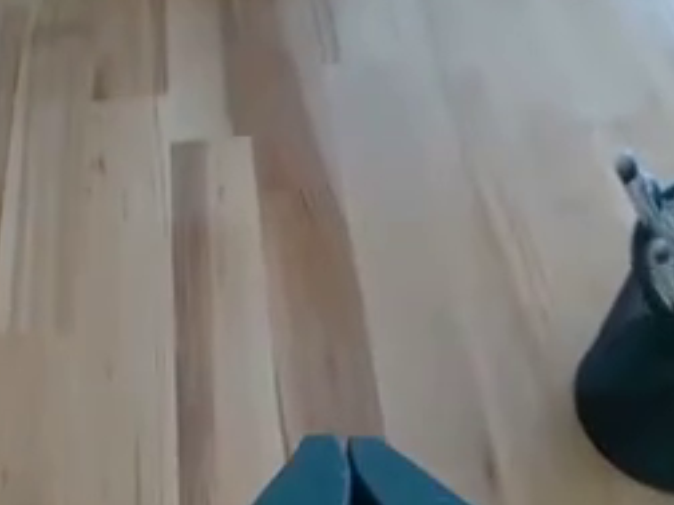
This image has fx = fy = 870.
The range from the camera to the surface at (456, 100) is 491 millimeters.
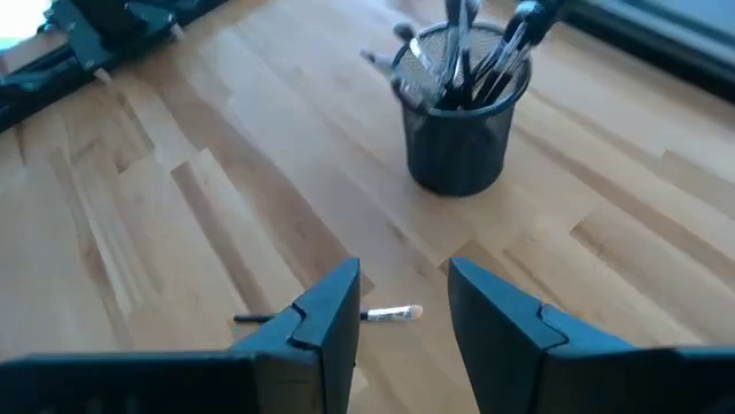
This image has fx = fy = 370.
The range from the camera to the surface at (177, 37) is 482 millimeters.
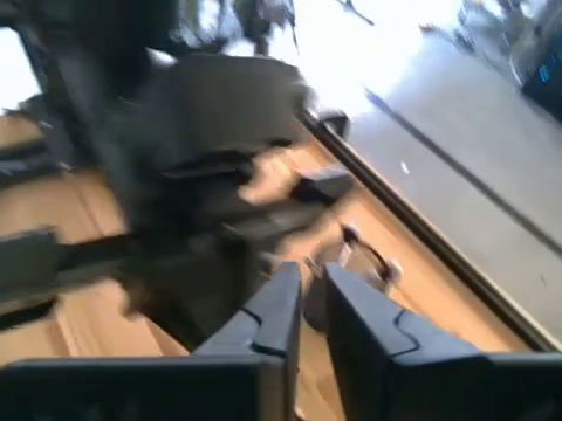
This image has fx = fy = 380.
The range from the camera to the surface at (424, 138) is 2251 millimeters.
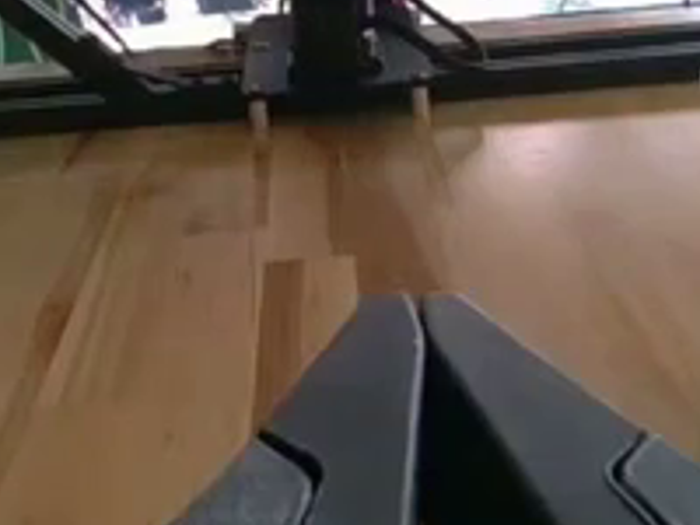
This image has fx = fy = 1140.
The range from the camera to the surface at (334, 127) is 727 millimeters.
